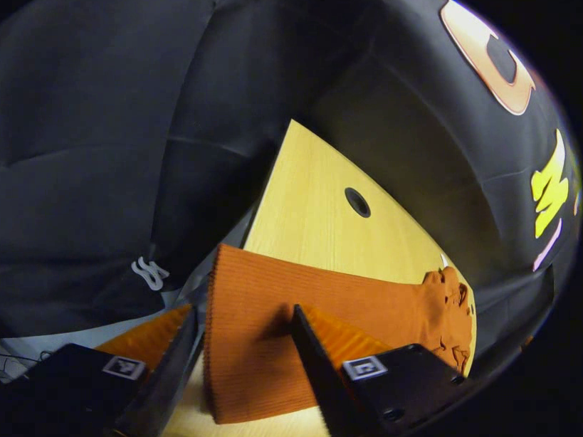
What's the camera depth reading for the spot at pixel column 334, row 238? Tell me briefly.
21.3 centimeters or so.

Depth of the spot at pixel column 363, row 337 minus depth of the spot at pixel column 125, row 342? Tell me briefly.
Roughly 2.9 centimeters farther from the camera.

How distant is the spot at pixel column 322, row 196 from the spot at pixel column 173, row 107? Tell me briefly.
My estimate is 23.0 centimeters.

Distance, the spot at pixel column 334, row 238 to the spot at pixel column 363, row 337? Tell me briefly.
That's roughly 12.7 centimeters.

